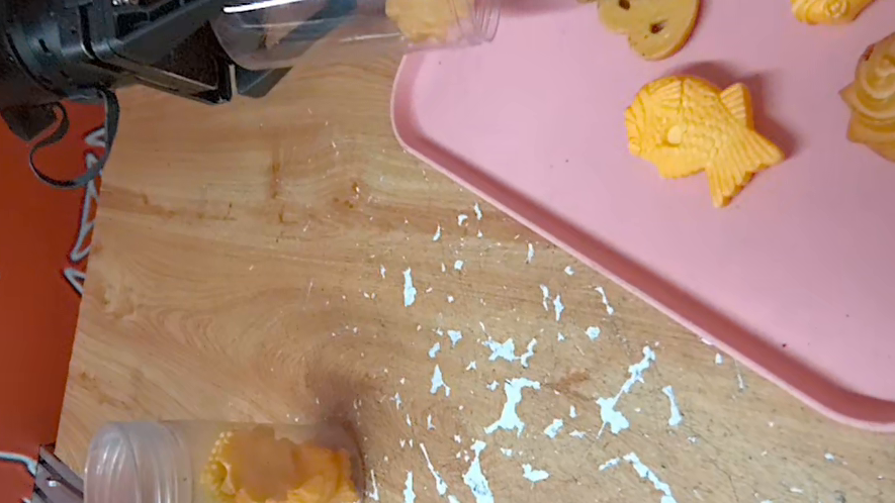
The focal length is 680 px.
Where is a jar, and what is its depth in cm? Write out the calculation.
Location: (195, 489)
Opposite edges: (84, 501), (361, 473)
Size in pixels = √((361 - 84)² + (501 - 473)²) = 278 px
Real size ≈ 13.8 cm
Depth = focal length · real size / size in pixels = 680 · 13.8 / 278 = 33.8 cm
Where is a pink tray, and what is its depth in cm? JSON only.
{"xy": [877, 279], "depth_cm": 22.5}
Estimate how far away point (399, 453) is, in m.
0.371
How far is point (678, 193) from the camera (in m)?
0.275
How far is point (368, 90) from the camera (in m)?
0.420
